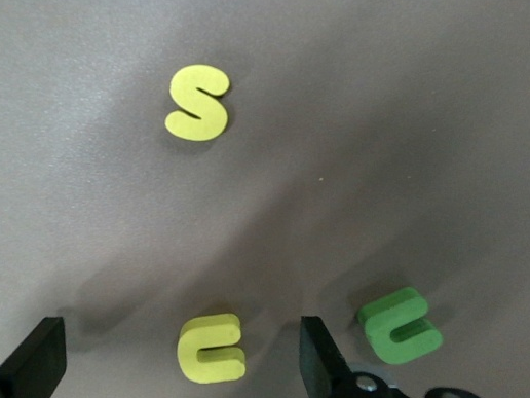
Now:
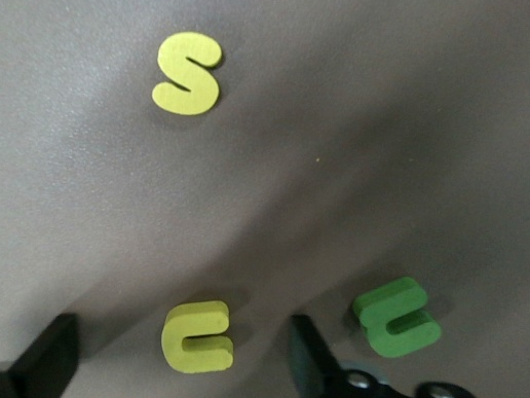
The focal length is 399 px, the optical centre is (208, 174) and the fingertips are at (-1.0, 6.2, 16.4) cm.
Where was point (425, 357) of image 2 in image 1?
[428, 363]
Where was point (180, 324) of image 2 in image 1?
[195, 336]
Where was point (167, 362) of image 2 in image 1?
[183, 372]
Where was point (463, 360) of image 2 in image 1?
[465, 365]
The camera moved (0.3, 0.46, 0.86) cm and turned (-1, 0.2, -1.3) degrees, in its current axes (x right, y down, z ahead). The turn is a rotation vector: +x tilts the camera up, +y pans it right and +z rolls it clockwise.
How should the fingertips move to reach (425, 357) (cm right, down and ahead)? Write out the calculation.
Match in image 1: (428, 363)
Lens distortion: small
With the camera's turn undone = (428, 363) rotated by (1, -0.2, 1.3) degrees = (420, 359)
Parallax in x = 420 − 425 = -5 px, too small to triangulate
Depth by eye ≈ 14.4 cm
Right of the camera = (x − centre x) × depth ÷ focal length = (425 − 208) × 14.4 ÷ 399 = 7.8 cm
Down from the camera = (y − centre y) × depth ÷ focal length = (357 − 174) × 14.4 ÷ 399 = 6.6 cm
From the fingertips = (right, down, depth) − fingertips = (7.8, 6.6, 14.4) − (-1.0, 6.2, 16.4) = (8.8, 0.4, -2.0) cm
Between the fingers? no
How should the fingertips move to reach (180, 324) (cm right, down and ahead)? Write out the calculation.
Match in image 1: (195, 336)
Lens distortion: small
With the camera's turn undone = (195, 336) rotated by (1, -0.2, 1.3) degrees = (190, 328)
Parallax in x = 190 − 180 = 10 px
Pixels from centre = 190 − 208 = -18 px
Depth = (focal length × move right − pixels from centre × move ahead) ÷ parallax = (399 × 0.3 − (-18) × 0.86) ÷ 10 = (119.7 − (-15.48)) ÷ 10 = 135.18 ÷ 10 = 13.5 cm
Right of the camera = (x − centre x) × depth ÷ focal length = (180 − 208) × 13.5 ÷ 399 = -0.9 cm
Down from the camera = (y − centre y) × depth ÷ focal length = (324 − 174) × 13.5 ÷ 399 = 5.1 cm
From the fingertips = (right, down, depth) − fingertips = (-0.9, 5.1, 13.5) − (-1.0, 6.2, 16.4) = (0.1, -1.1, -2.9) cm
Between the fingers? maybe
